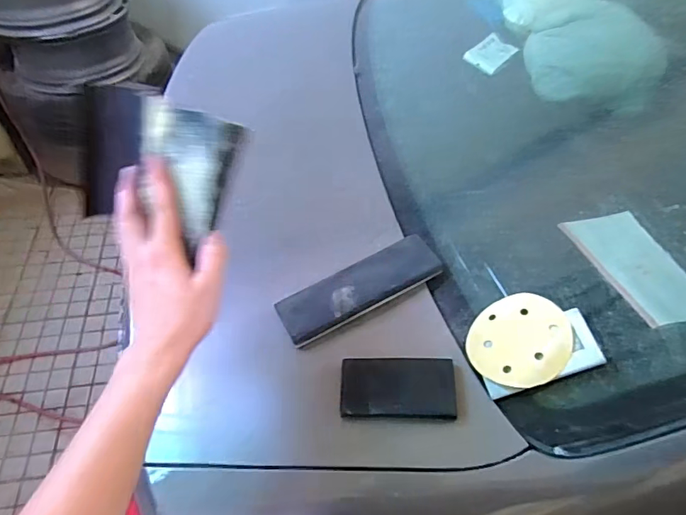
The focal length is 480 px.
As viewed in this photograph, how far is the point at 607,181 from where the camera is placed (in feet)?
2.277

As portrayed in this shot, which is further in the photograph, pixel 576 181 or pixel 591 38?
pixel 591 38

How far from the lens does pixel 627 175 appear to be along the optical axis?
0.688m

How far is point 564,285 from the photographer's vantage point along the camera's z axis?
2.100 feet

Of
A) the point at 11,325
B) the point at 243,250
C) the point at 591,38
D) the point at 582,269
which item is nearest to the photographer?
the point at 582,269

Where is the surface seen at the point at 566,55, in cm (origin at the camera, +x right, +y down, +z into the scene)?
(49.3, -44.6, 106.2)

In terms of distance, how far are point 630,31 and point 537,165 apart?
506mm

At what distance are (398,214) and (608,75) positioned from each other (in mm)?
571

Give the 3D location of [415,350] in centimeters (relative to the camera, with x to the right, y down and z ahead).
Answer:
(9.8, 12.5, 64.8)

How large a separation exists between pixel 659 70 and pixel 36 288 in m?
2.686

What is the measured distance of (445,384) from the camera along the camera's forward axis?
0.586 m

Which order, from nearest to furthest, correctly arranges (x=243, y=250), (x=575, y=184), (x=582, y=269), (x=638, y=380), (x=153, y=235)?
(x=153, y=235) < (x=638, y=380) < (x=582, y=269) < (x=575, y=184) < (x=243, y=250)

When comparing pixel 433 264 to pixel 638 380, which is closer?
pixel 638 380

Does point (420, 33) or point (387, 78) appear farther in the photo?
point (420, 33)

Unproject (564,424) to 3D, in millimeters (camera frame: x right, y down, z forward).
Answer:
(260, 196, 566)

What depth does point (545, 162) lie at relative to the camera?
2.481ft

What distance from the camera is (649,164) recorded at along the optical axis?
2.256 feet

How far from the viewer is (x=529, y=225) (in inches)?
27.73

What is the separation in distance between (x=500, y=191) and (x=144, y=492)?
0.653 m

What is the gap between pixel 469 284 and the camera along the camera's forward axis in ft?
2.277

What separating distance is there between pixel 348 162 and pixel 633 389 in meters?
0.582

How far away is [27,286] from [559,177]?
2.602 m

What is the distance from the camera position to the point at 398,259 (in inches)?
28.09
